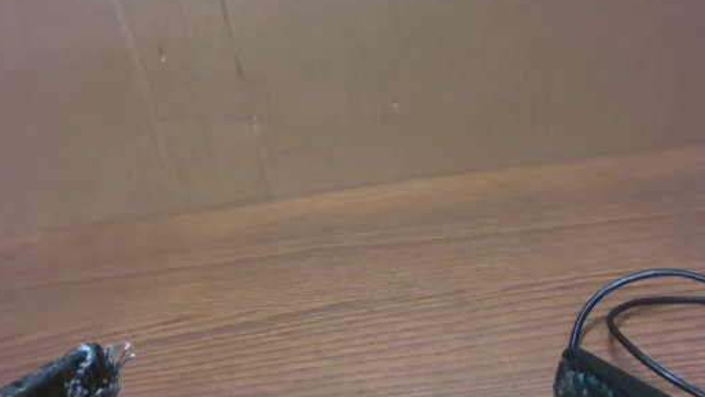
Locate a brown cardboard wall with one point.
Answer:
(316, 72)

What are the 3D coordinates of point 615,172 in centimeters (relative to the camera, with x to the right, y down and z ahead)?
(32.2, -3.2, 55.2)

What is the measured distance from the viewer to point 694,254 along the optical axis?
1.277ft

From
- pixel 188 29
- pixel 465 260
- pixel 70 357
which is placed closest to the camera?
pixel 70 357

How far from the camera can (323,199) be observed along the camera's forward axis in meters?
0.623

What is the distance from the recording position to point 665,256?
15.48 inches

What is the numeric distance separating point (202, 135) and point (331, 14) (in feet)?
0.792

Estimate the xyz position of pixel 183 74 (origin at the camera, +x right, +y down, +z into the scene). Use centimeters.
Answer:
(-22.6, -16.5, 58.8)

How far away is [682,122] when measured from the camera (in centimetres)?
58.3

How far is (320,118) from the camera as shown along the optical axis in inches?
23.77

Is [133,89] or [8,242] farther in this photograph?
[8,242]

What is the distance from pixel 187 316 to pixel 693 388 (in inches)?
15.76

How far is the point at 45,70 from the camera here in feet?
1.946

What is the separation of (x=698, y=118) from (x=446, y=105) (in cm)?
32.2

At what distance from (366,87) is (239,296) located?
310 mm

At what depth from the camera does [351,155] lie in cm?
62.3

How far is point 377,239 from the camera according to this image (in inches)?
19.71

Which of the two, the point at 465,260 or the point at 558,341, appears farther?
the point at 465,260
